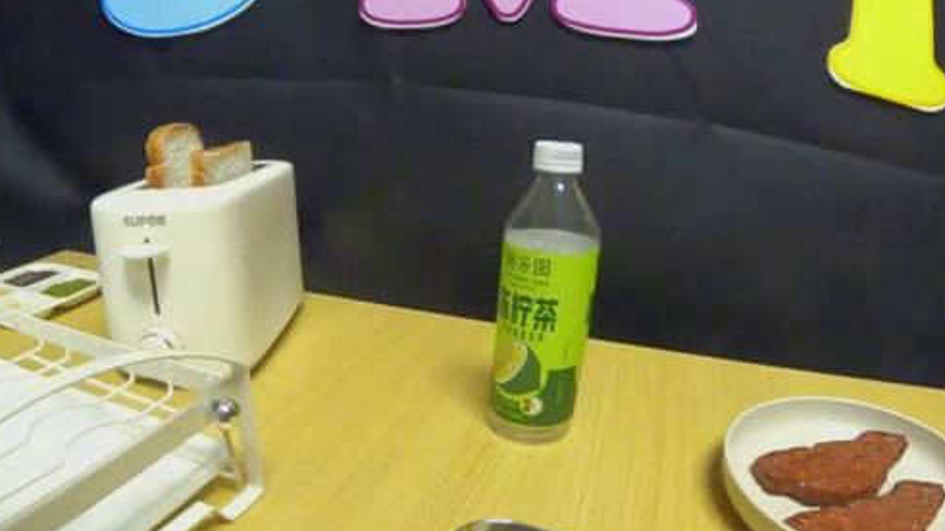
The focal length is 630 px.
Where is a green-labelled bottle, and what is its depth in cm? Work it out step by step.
Position in the image: (545, 299)
Edges: (499, 286), (593, 295)
Apparent size = √((593 − 499)² + (295 − 286)²) = 94 px
True size ≈ 5.5 cm
Distance = focal length × true size / apparent size = 630 × 5.5 / 94 = 36.9 cm
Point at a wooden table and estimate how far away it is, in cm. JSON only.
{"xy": [389, 443], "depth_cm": 40.0}
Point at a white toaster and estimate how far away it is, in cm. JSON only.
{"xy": [199, 260], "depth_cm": 41.0}
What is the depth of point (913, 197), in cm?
49.2
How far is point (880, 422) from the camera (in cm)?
35.3
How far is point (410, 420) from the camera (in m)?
0.430
